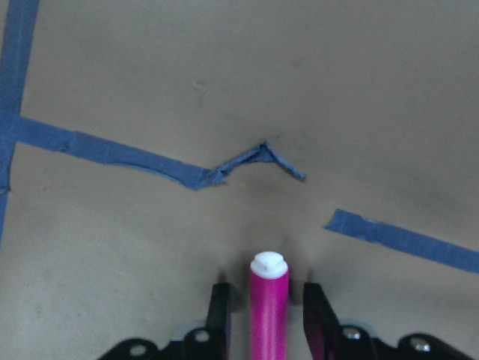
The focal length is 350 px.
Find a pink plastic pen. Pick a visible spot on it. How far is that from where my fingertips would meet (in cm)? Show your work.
Where the fingertips would meet: at (267, 308), depth ≈ 16.0 cm
Pink plastic pen: at (268, 273), depth ≈ 13.8 cm
Forward = object depth − fingertip depth = 13.8 − 16.0 = -2.2 cm
Right of the fingertips ≈ -0.1 cm
Down from the fingertips ≈ -2.2 cm
Total distance = √(forward² + right² + down²) = √((-2.2)² + (-0.1)² + (-2.2)²) = 3.1 cm
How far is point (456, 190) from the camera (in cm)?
14.6
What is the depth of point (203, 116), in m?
0.135
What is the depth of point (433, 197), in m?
0.146
